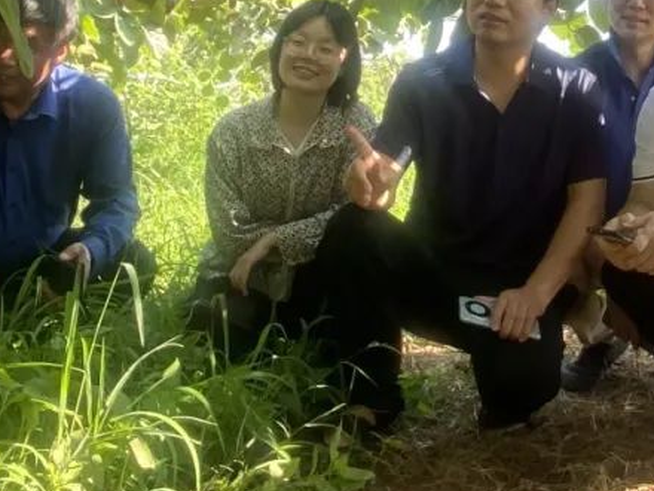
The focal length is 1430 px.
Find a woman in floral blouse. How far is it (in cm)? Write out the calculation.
Position in the image: (289, 207)
Endpoints: (296, 8), (354, 403)
Size in the image = sqrt((354 - 296)^2 + (403 - 8)^2) = 399 px
Actual size: about 87.8 cm
Distance = focal length * actual size / size in the image = 1430 * 87.8 / 399 = 314.7 cm
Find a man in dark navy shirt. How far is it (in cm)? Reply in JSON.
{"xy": [482, 189], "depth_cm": 306.4}
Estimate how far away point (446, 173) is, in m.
3.09
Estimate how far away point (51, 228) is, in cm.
312.5
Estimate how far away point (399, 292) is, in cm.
302.9
